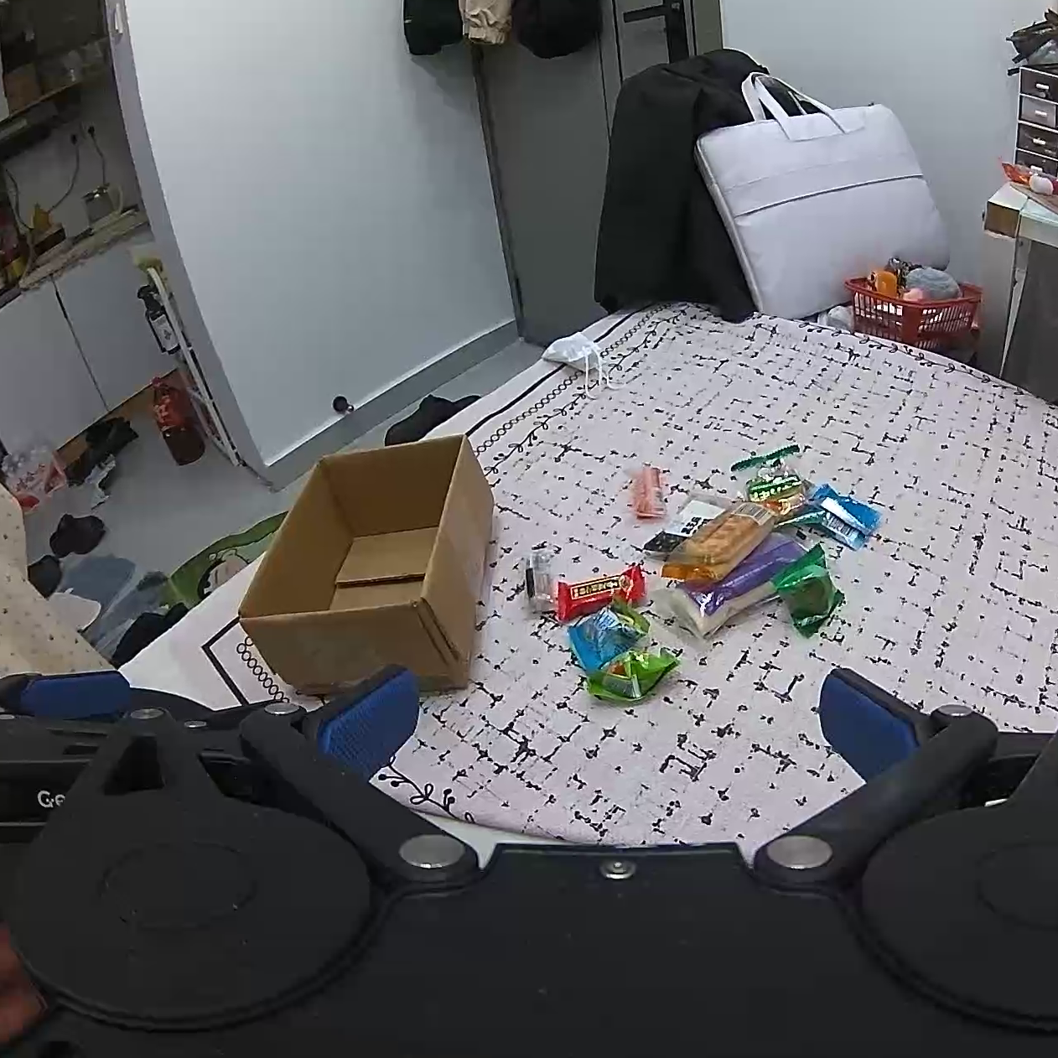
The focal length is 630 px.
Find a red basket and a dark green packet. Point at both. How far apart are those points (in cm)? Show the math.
Red basket: at (932, 325), depth: about 73.0 cm
Dark green packet: at (806, 587), depth: about 41.8 cm
Difference across the image: about 42.0 cm
Depth difference = 73.0 - 41.8 = 31.2 cm
Total distance = sqrt(difference across the image^2 + depth difference^2) = sqrt(42.0^2 + 31.2^2) = 52.3 cm
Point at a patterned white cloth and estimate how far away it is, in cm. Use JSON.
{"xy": [969, 594], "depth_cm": 43.7}
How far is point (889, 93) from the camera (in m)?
0.865
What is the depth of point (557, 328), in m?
1.849
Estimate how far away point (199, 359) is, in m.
1.351
